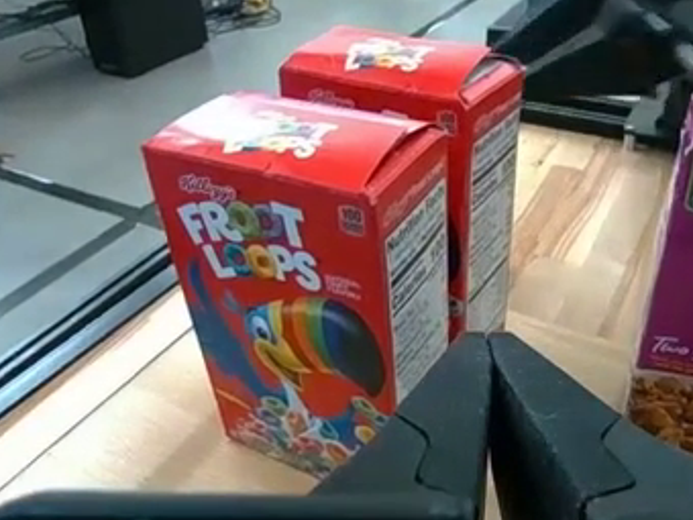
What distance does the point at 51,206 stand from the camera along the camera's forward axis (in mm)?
2463

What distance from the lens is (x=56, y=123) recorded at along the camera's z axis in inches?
121.45

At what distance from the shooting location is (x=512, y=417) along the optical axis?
0.269ft

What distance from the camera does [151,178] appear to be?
19.1 cm

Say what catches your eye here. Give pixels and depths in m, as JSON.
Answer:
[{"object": "red boxes", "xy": [329, 266], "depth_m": 0.171}]

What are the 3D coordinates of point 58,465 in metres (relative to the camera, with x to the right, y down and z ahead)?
(-0.103, 0.074, 0.253)

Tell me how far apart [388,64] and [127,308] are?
39.0 centimetres

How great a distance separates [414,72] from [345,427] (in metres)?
0.112

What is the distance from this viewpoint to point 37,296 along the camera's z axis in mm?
2036

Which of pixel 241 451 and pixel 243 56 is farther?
pixel 243 56

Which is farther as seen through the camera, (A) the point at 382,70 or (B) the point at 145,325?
(B) the point at 145,325

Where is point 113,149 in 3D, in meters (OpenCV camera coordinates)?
(-0.931, -0.447, 2.807)

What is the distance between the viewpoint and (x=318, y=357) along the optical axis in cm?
19.4

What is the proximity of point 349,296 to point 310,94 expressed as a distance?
8.1cm

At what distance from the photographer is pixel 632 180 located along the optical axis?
0.663 m

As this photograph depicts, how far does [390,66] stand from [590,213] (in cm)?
46.8

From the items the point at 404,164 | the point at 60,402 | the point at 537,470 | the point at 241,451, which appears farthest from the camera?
the point at 60,402

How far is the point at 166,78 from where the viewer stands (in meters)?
3.429
